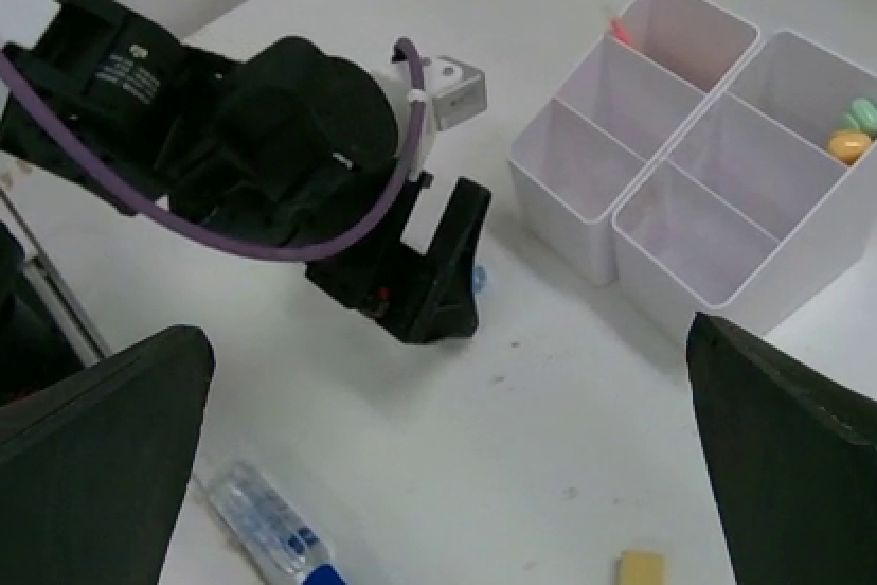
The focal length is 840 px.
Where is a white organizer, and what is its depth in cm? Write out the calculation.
Position in the image: (676, 172)
Edge pixels: (576, 70), (855, 259)
Apparent size = √((855 − 576)² + (259 − 70)²) = 337 px
Real size ≈ 21.7 cm
Distance = focal length × real size ÷ apparent size = 840 × 21.7 ÷ 337 = 54.1 cm
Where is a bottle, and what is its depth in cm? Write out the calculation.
Position in the image: (276, 537)
Edge pixels: (267, 578), (315, 534)
Apparent size = √((315 − 267)² + (578 − 534)²) = 65 px
Real size ≈ 3.6 cm
Distance = focal length × real size ÷ apparent size = 840 × 3.6 ÷ 65 = 46.5 cm
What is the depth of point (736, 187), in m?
0.545
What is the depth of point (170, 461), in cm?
12.9
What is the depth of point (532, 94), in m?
0.707
